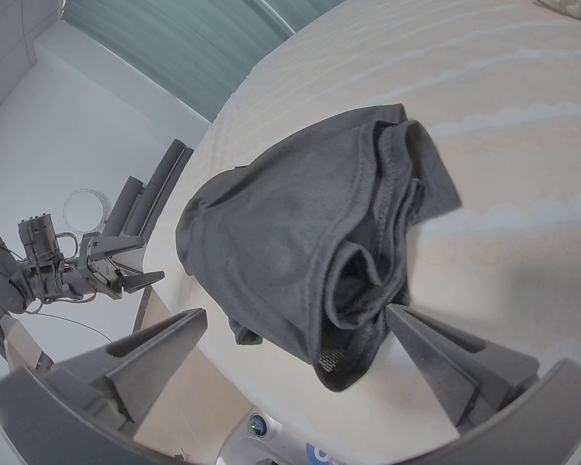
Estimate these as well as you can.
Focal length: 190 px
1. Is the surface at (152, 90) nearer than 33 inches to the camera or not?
No.
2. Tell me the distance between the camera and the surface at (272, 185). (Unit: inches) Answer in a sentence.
The camera is 7.0 inches from the surface at (272, 185).
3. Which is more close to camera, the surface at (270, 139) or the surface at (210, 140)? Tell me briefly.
the surface at (270, 139)
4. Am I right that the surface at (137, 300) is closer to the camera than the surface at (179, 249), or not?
No.
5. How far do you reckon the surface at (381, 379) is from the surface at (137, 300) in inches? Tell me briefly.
Estimated: 112.0 inches.
